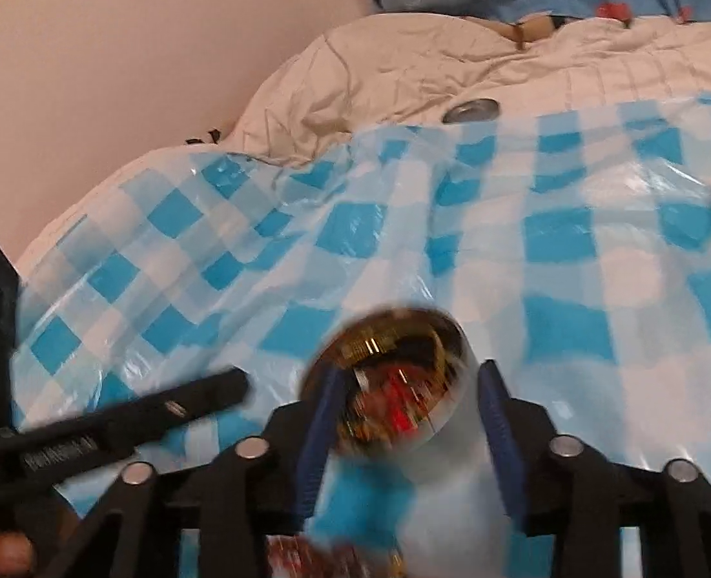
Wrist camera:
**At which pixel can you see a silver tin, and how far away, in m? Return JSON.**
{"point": [446, 423], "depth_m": 0.165}

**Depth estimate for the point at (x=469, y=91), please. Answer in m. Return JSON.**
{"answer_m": 0.643}

